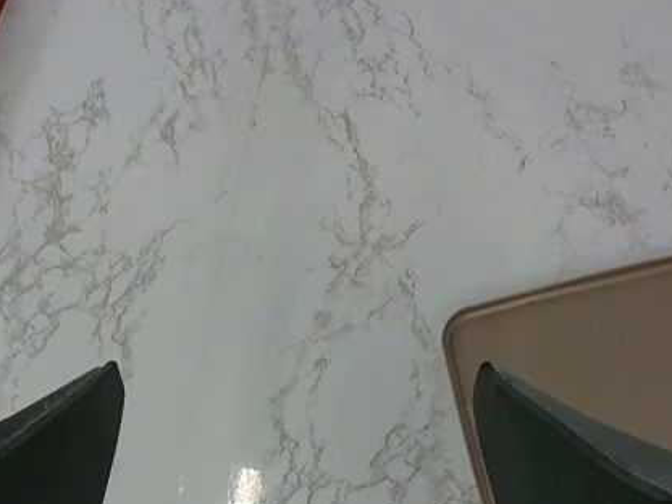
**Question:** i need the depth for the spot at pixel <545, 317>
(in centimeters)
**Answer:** 39.8 cm

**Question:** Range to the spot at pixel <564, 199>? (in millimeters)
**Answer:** 429 mm

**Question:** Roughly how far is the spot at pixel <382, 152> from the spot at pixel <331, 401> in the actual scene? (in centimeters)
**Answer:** 18.4 cm

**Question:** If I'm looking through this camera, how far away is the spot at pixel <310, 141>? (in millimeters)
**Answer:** 485 mm

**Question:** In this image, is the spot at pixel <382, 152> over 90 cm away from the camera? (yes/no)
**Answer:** no

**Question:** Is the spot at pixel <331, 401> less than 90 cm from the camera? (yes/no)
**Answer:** yes

